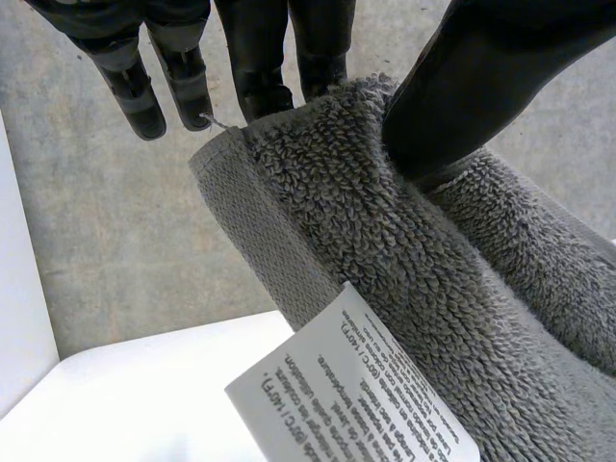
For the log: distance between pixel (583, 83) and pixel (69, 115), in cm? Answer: 99.6
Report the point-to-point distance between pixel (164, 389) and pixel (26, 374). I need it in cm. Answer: 24.2
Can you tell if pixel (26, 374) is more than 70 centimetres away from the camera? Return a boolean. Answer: false
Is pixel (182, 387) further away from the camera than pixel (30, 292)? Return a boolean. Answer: false
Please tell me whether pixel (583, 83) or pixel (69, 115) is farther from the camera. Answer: pixel (583, 83)
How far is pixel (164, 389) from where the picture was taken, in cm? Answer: 43.5
